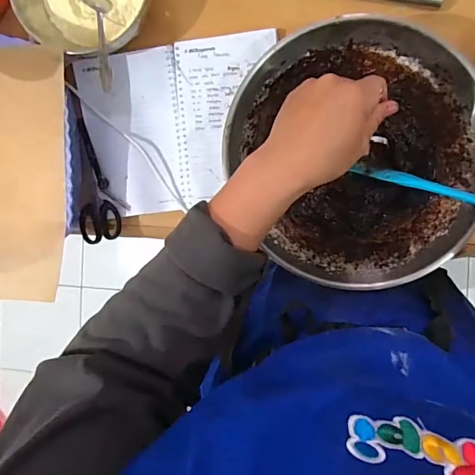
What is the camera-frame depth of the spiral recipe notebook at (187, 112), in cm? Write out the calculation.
Edge pixels: (74, 77), (277, 40)
True size across the view ≈ 26.1 cm
Size in pixels = √((277 − 74)² + (77 − 40)²) = 206 px
Focal length ≈ 410 px
Distance from the camera = focal length × true size ÷ size in pixels = 410 × 26.1 ÷ 206 = 51.9 cm
